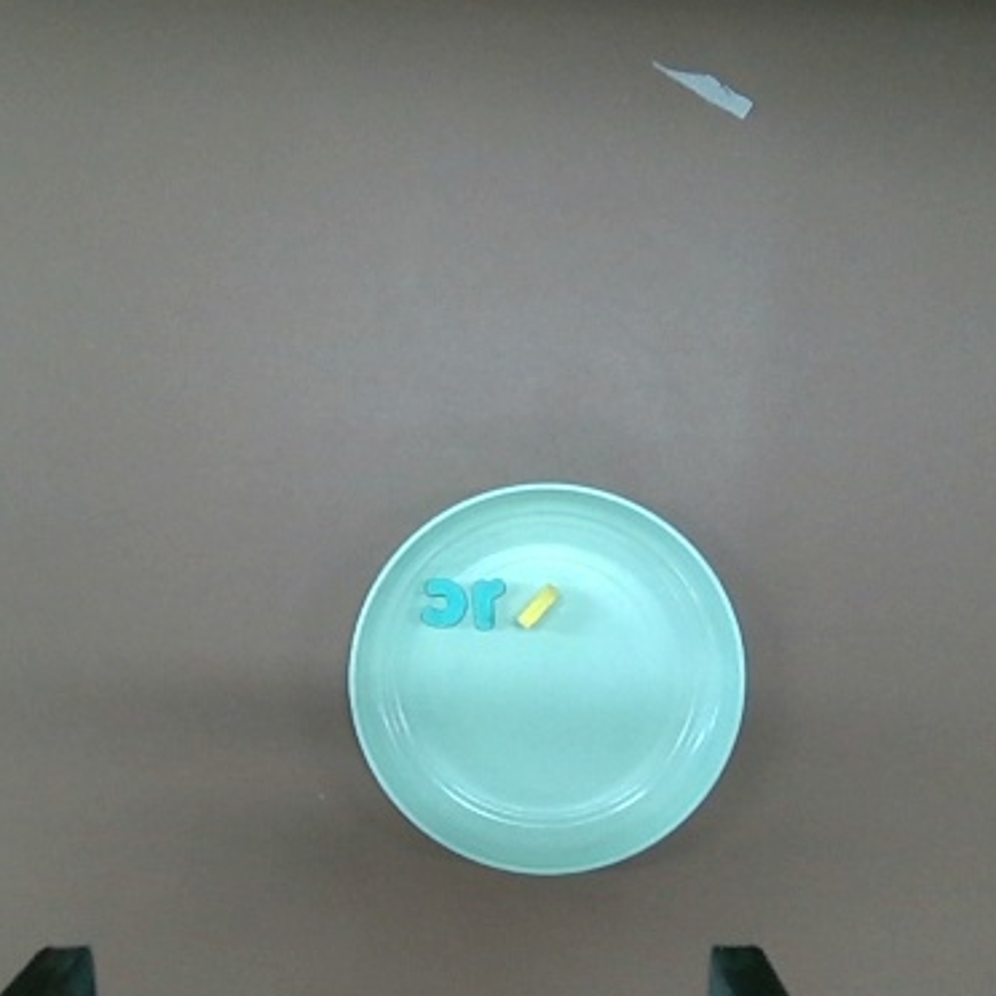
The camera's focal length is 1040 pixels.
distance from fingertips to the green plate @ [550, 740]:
0.380 metres
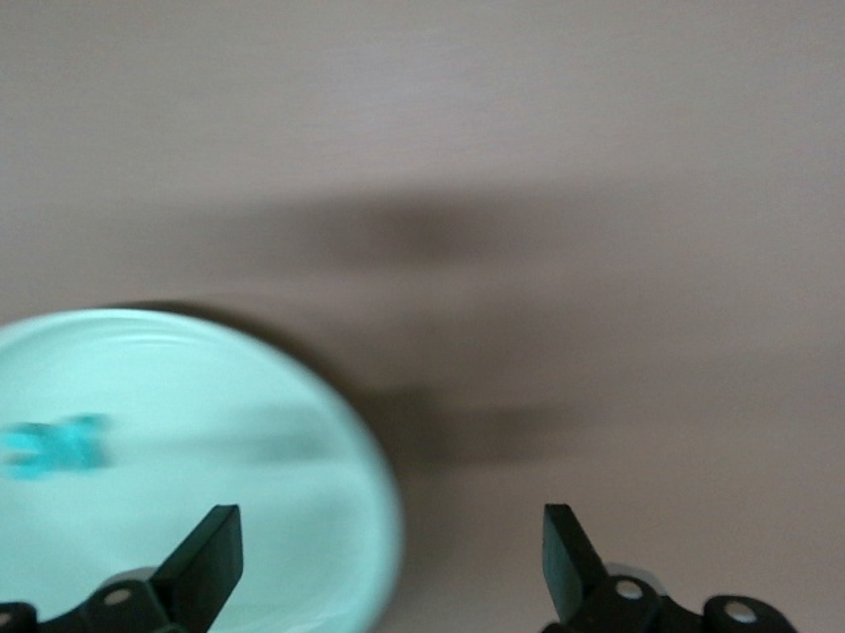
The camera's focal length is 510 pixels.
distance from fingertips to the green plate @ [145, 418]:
0.124 metres
